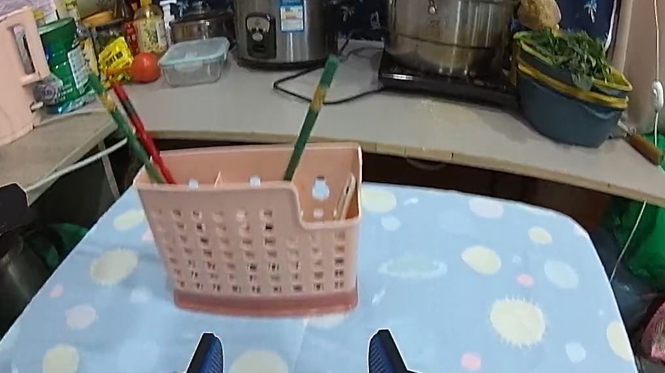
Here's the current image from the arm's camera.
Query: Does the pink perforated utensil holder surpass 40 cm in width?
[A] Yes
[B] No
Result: [B]
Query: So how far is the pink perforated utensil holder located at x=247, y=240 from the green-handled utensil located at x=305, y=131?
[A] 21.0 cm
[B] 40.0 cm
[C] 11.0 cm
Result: [C]
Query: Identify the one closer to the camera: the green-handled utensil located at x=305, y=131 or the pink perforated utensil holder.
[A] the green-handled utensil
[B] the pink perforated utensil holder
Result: [A]
